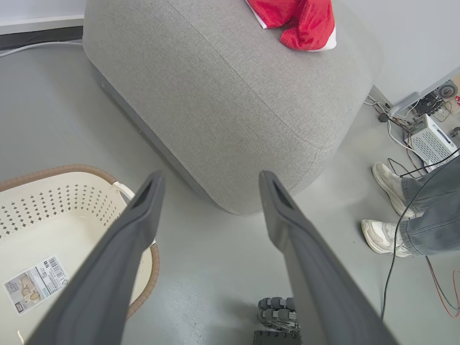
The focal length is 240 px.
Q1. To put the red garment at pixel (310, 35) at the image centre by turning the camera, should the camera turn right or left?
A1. right

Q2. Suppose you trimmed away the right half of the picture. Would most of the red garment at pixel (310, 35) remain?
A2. no

